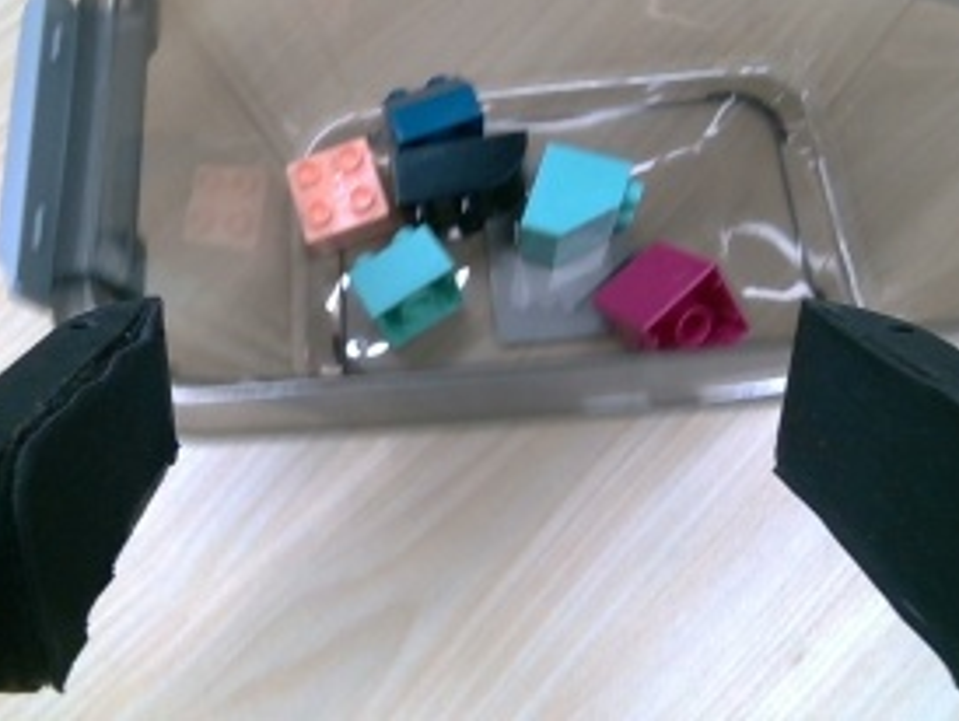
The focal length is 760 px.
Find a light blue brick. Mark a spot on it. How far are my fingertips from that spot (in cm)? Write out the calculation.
Where the fingertips would meet: at (473, 352), depth ~ 11.4 cm
Light blue brick: at (400, 278), depth ~ 25.2 cm
Ahead = object depth - fingertip depth = 25.2 - 11.4 = 13.8 cm
Right of the fingertips ~ -1.2 cm
Down from the fingertips ~ -1.5 cm
Distance = sqrt(ahead**2 + right**2 + down**2) = sqrt(13.8**2 + (-1.2)**2 + (-1.5)**2) = 13.9 cm
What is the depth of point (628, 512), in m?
0.252
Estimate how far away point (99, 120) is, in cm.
17.6
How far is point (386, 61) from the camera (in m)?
0.316
